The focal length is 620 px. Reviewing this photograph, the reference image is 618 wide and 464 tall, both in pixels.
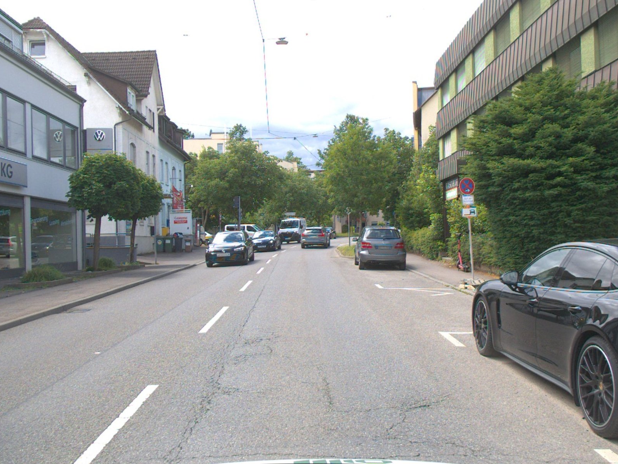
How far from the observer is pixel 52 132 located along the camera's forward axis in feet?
92.5

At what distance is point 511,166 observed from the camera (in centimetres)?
1536

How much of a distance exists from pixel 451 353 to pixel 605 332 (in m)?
2.79

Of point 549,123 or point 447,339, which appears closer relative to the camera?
point 447,339

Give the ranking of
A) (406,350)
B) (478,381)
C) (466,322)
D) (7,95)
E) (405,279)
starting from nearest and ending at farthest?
(478,381) < (406,350) < (466,322) < (405,279) < (7,95)

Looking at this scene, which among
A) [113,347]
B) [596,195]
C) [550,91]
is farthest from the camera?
[550,91]

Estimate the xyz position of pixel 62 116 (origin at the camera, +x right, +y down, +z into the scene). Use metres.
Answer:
(-10.37, -4.62, 26.23)

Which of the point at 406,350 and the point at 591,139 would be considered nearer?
the point at 406,350

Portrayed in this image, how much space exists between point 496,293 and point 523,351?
2.64ft

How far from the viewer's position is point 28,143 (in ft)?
75.0

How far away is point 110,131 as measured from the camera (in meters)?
28.5

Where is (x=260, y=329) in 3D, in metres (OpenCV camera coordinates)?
(-0.71, 1.37, 9.19)

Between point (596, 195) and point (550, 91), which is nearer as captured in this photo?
point (596, 195)

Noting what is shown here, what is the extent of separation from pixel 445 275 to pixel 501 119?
201 inches

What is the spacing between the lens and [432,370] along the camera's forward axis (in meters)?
6.53

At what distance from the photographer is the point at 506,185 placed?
1584 cm

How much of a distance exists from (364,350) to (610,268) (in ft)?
10.8

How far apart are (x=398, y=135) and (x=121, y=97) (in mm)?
30964

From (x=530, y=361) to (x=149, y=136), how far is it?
38.5 m

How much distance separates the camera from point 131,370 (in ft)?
22.1

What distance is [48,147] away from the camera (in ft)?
81.1

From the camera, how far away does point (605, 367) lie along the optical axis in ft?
15.6

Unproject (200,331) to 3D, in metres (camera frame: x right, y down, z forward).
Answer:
(-1.58, 1.38, 9.11)
